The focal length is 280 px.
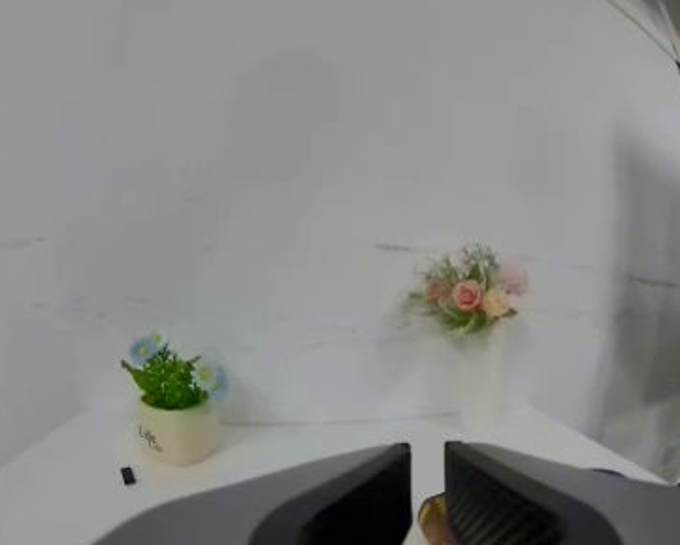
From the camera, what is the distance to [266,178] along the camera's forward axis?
0.464m

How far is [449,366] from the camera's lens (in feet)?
1.522

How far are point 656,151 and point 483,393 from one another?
0.964m

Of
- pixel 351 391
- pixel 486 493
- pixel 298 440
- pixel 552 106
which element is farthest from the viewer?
pixel 552 106

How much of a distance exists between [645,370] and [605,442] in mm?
254

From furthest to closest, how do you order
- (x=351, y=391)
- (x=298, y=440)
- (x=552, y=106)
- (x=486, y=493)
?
(x=552, y=106) → (x=351, y=391) → (x=298, y=440) → (x=486, y=493)

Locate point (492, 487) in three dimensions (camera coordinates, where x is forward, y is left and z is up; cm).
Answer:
(6.2, -4.3, -6.5)

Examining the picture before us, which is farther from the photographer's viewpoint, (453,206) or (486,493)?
(453,206)

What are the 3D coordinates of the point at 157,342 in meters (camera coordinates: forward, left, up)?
(0.341, 0.235, -0.081)

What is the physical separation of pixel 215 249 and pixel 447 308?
1.193 feet

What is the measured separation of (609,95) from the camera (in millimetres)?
512

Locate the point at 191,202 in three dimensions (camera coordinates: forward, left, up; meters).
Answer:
(0.458, 0.243, 0.114)

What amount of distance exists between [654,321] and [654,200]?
0.373 metres

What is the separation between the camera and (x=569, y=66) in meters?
0.506

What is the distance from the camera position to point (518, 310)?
47.6 cm

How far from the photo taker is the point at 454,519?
79mm

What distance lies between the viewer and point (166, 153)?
0.459m

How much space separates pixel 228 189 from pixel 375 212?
0.240 m

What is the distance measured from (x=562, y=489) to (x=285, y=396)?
45.6 centimetres

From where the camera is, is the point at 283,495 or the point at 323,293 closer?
the point at 283,495

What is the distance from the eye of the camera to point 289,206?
0.465 metres

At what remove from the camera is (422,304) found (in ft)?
1.531

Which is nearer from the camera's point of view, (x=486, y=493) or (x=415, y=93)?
(x=486, y=493)
